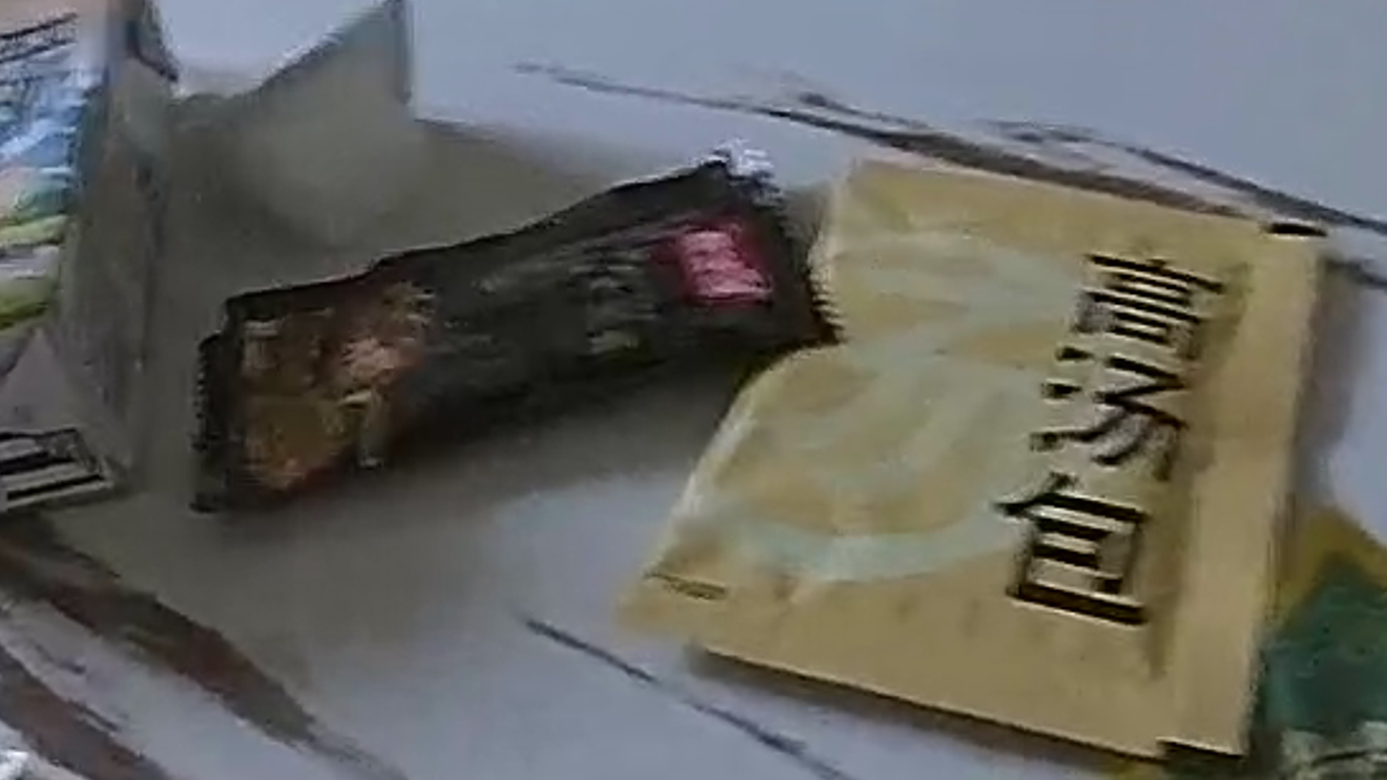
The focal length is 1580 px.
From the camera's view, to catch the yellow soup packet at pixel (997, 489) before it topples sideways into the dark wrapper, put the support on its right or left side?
left
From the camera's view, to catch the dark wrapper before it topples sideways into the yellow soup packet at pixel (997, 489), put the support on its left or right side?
right
